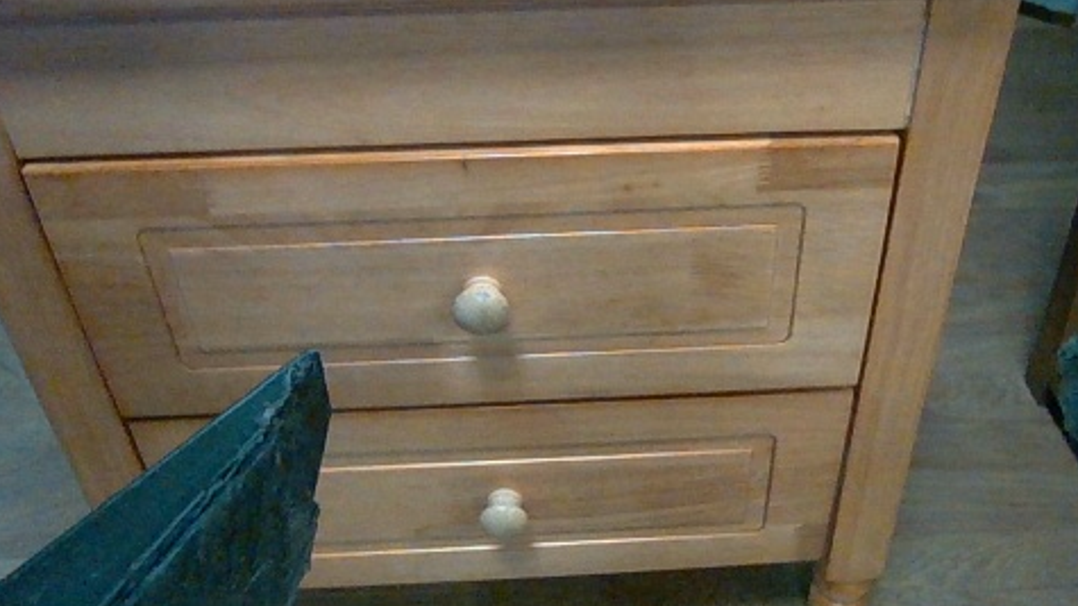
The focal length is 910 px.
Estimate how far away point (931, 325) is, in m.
0.449
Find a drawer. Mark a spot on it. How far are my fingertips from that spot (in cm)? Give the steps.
Where the fingertips would meet: at (678, 374), depth ≈ 10.0 cm
Drawer: at (482, 275), depth ≈ 41.1 cm
Forward = object depth − fingertip depth = 41.1 − 10.0 = 31.1 cm
Right of the fingertips ≈ -6.5 cm
Down from the fingertips ≈ 2.5 cm
Total distance = √(forward² + right² + down²) = √(31.1² + (-6.5)² + 2.5²) = 31.9 cm
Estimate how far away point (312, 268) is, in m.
0.406
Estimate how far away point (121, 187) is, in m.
0.378
